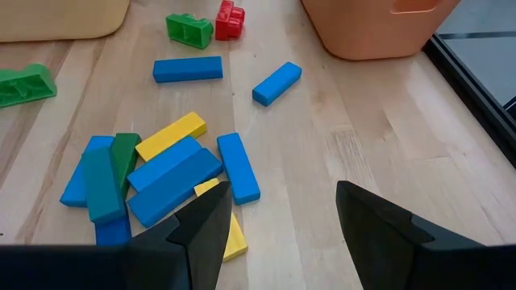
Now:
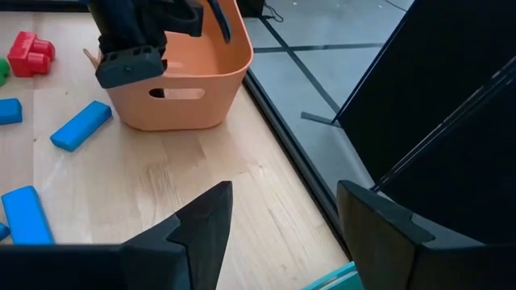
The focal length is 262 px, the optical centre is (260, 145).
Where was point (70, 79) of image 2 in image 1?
[257, 43]
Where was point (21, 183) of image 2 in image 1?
[227, 130]
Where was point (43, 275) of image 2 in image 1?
on the gripper
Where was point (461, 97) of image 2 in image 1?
out of view
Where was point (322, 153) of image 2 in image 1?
hidden
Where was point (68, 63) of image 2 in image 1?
[254, 29]
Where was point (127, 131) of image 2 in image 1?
[311, 95]
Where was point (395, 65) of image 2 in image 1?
out of view
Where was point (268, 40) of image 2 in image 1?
hidden
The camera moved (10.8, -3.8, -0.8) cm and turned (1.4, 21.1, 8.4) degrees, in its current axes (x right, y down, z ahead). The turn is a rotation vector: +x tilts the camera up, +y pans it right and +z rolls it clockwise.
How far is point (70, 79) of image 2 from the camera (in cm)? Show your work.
Same point in image 1: (257, 43)
Lens distortion: small
Without the rotation = (257, 43) rotated by (-1.4, -21.1, -8.4) degrees = (140, 51)
Shift in x = 140 - 70 = 70 px
Pixels from centre = 140 - 260 = -120 px
Depth = (focal length · move right - pixels from centre · move ahead) / shift = (262 · 10.8 - (-120) · (-0.8)) / 70 = (2829.6 - 96) / 70 = 2733.6 / 70 = 39.1 cm
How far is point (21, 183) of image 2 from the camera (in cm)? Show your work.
Same point in image 1: (227, 130)
Lens distortion: small
Without the rotation = (227, 130) rotated by (-1.4, -21.1, -8.4) degrees = (118, 148)
Shift in x = 118 - 21 = 97 px
Pixels from centre = 118 - 260 = -142 px
Depth = (focal length · move right - pixels from centre · move ahead) / shift = (262 · 10.8 - (-142) · (-0.8)) / 97 = (2829.6 - 113.6) / 97 = 2716 / 97 = 28.0 cm
